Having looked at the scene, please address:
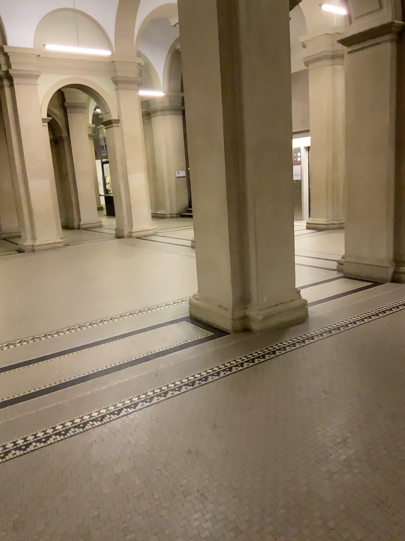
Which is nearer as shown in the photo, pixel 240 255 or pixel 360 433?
pixel 360 433

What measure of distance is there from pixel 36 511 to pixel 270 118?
3.67 m

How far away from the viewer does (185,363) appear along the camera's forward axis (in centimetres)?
386

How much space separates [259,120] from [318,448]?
9.81 feet

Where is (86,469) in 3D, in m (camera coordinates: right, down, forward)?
(-0.64, 1.13, 2.49)

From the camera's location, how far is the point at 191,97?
14.4ft

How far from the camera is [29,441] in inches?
110

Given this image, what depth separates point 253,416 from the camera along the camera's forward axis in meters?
2.94

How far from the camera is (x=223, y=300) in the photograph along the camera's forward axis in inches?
181

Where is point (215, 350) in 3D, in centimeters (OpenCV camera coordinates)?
(12, 79, 410)

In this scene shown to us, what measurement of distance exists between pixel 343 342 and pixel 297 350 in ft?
1.46

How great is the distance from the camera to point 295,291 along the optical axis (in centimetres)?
485

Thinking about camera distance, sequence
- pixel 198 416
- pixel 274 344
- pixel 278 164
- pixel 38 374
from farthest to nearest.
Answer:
pixel 278 164 > pixel 274 344 > pixel 38 374 > pixel 198 416

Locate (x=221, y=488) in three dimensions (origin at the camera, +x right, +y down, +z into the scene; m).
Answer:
(0.10, 1.13, 2.28)

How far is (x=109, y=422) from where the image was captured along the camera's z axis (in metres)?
2.97

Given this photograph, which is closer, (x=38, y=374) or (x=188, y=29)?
(x=38, y=374)

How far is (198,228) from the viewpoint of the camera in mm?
4785

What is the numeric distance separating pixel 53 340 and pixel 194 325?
148cm

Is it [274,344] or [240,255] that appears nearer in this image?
[274,344]

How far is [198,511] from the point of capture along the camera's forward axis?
2133 mm

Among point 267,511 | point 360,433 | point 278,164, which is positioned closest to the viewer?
point 267,511

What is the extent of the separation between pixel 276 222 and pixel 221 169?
758 mm

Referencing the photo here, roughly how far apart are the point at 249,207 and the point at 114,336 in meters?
1.92
